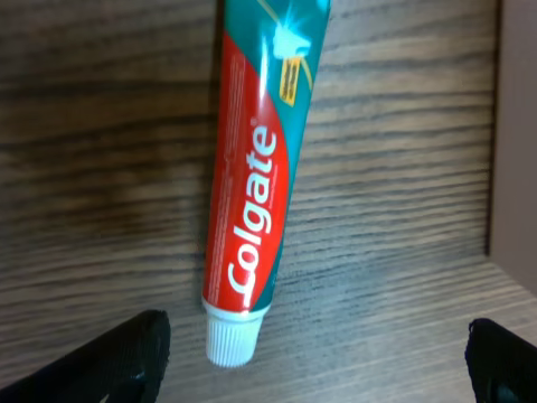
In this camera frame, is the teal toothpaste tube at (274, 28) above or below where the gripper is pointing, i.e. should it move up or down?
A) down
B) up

B

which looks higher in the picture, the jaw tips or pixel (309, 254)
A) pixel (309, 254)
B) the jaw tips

A

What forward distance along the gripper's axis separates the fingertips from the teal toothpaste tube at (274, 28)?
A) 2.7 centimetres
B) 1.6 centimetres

A

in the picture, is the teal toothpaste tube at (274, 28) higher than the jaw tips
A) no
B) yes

B

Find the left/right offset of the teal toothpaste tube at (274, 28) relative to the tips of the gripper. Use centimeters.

0.9 centimetres left

